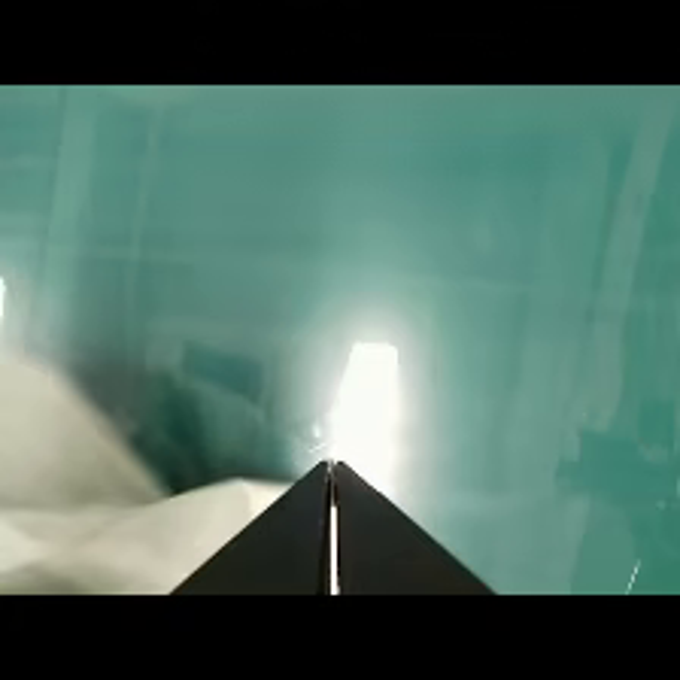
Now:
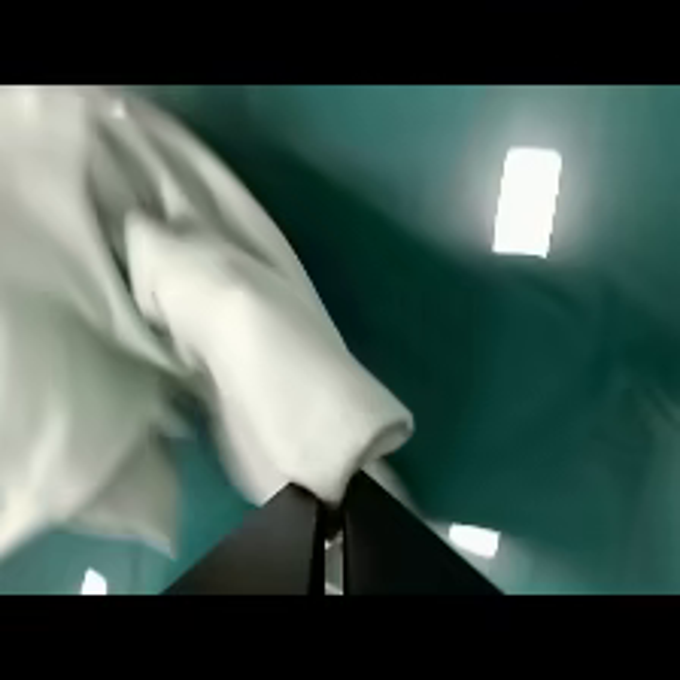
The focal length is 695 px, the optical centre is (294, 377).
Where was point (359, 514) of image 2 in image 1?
on the gripper
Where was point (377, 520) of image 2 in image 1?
on the gripper
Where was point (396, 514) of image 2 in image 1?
on the gripper
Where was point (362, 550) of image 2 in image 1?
on the gripper
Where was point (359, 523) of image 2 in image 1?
on the gripper
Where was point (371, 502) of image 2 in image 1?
on the gripper
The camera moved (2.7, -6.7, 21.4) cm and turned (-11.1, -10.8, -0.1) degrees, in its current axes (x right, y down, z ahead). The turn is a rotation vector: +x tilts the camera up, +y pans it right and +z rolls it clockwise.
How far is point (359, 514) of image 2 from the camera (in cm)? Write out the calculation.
Same point in image 1: it moves with the camera, so can't triangulate
Depth: about 13.7 cm
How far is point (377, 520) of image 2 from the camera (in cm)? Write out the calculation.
Same point in image 1: it moves with the camera, so can't triangulate
Depth: about 13.3 cm
